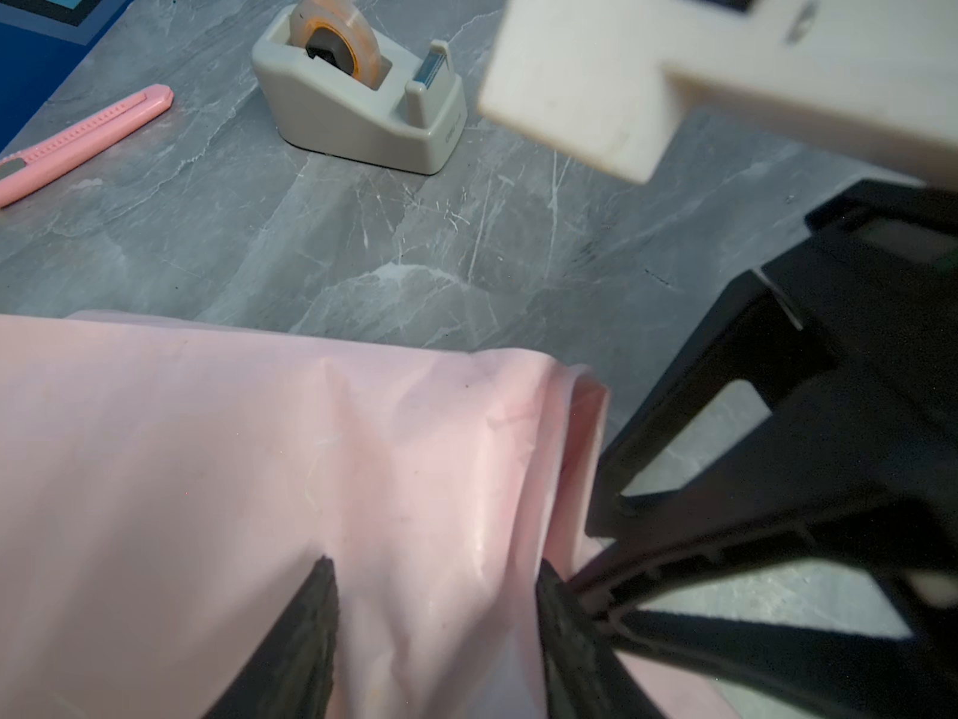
**If the pink cutter shifted slightly right in the frame, would the horizontal distance between the pink cutter and the beige tape dispenser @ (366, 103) shrink? Return JSON.**
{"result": "yes"}

**Which half of the picture (left or right) would you mask so that the pink cutter stays visible? Return JSON.**
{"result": "right"}

